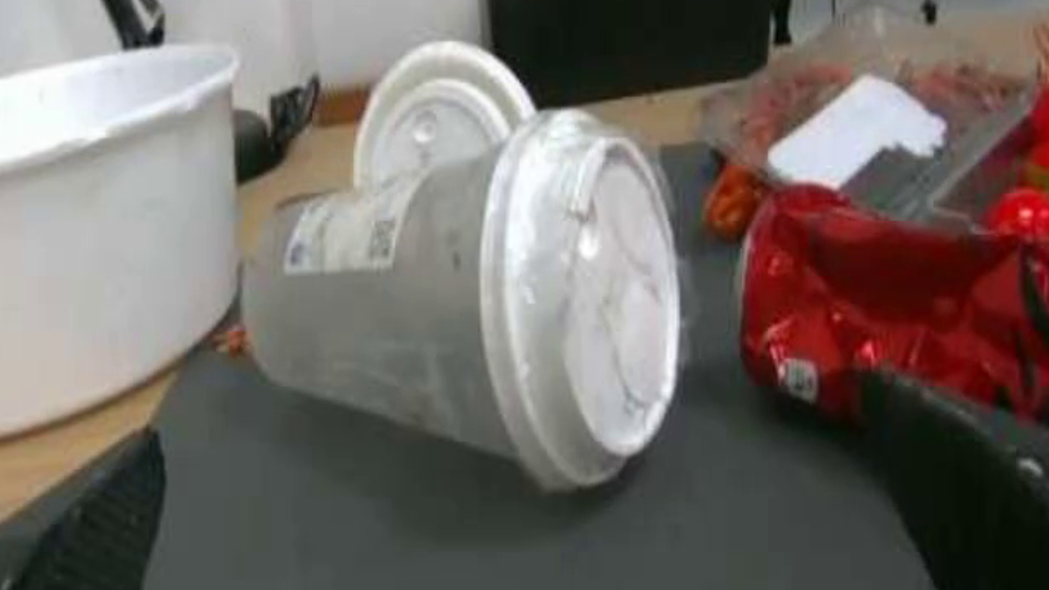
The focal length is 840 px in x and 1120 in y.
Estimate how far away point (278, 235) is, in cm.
31.1
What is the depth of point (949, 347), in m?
0.228
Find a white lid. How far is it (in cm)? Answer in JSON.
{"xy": [445, 106], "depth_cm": 35.5}
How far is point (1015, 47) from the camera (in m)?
0.647
